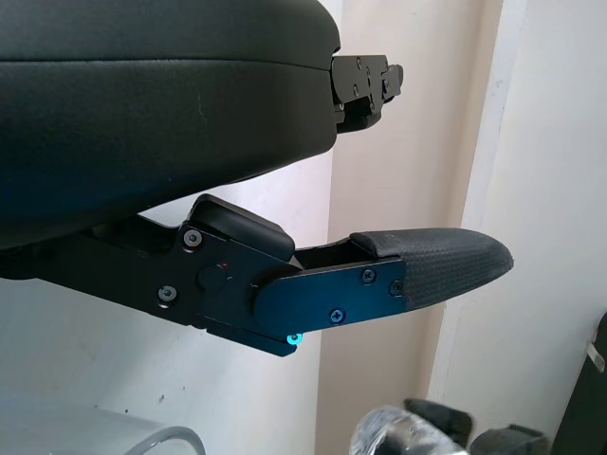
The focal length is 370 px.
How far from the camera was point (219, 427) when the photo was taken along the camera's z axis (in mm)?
315

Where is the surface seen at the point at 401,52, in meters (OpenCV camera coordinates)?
(0.162, -0.281, 0.599)

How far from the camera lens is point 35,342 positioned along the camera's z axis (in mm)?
136

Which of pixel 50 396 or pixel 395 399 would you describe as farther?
pixel 395 399

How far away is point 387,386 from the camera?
0.818 m

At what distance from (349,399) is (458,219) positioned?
0.497m

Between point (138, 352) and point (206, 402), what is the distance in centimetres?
10.9

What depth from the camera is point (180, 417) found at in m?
0.246

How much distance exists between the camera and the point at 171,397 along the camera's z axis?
9.09 inches

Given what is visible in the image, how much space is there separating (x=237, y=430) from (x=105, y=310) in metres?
0.253

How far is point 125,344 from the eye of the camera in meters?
0.186

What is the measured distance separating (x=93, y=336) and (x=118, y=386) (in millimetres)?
35

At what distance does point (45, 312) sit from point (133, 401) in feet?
0.268

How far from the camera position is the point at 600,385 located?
2.132ft

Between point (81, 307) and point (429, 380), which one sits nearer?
point (81, 307)

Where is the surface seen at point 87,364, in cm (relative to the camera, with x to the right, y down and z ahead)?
(-9.4, 6.1, 16.2)

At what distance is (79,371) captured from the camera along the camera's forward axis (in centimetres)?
15.8

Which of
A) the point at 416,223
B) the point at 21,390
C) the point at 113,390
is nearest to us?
the point at 21,390

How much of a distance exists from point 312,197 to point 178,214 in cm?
34.3

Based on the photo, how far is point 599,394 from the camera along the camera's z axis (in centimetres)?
64.8

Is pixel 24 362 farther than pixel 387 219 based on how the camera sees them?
No

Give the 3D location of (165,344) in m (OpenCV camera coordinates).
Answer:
(-0.080, 0.070, 0.218)

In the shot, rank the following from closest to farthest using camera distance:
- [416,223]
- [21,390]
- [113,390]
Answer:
[21,390] < [113,390] < [416,223]
